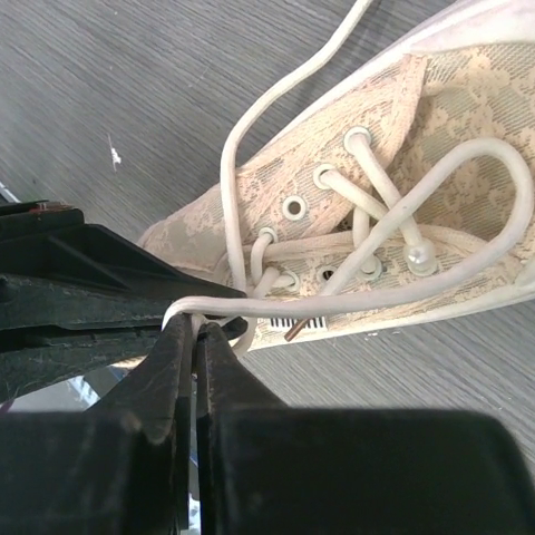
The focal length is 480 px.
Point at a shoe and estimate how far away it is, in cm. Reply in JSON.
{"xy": [518, 100], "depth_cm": 12.9}
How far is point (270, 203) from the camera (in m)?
0.18
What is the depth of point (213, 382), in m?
0.09
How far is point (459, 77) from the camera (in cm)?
13.6
